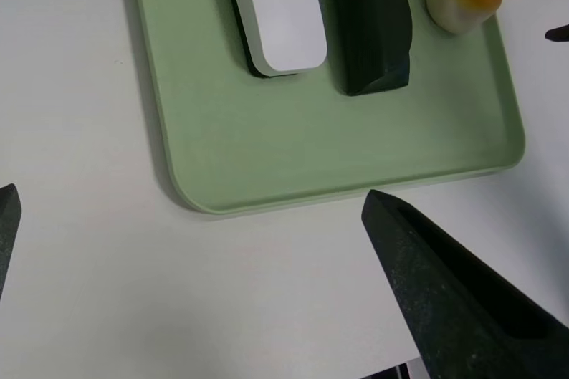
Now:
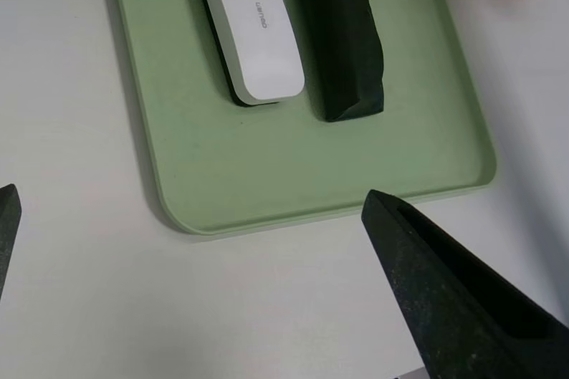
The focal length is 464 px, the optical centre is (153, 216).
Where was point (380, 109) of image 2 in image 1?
[405, 82]
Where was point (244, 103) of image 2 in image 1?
[261, 74]
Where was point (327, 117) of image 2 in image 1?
[348, 91]
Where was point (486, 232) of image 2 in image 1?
[507, 214]
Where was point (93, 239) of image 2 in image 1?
[100, 218]
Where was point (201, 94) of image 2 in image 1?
[217, 64]
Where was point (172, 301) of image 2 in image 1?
[180, 283]
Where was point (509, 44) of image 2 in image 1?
[547, 11]
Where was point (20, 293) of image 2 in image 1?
[24, 274]
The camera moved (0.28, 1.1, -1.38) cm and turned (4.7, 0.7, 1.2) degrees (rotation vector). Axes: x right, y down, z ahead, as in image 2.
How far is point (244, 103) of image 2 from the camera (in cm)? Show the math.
Match in image 1: (261, 74)
Lens distortion: small
With the camera's turn undone = (261, 74) rotated by (-4.7, -0.7, -1.2) degrees = (250, 113)
Parallax in y = 113 − 103 = 10 px
Pixels from centre = 113 − 216 = -103 px
Depth = (focal length × move down − pixels from centre × move ahead) ÷ parallax = (464 × 1.1 − (-103) × (-1.38)) ÷ 10 = (510.4 − 142.14) ÷ 10 = 368.26 ÷ 10 = 36.8 cm
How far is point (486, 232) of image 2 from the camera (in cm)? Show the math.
Match in image 1: (507, 214)
Lens distortion: small
With the camera's turn undone = (507, 214) rotated by (-4.7, -0.7, -1.2) degrees = (499, 245)
Parallax in x = 499 − 486 = 13 px
Pixels from centre = 499 − 153 = 346 px
Depth = (focal length × move right − pixels from centre × move ahead) ÷ parallax = (464 × 0.28 − 346 × (-1.38)) ÷ 13 = (129.92 − (-477.48)) ÷ 13 = 607.4 ÷ 13 = 46.7 cm
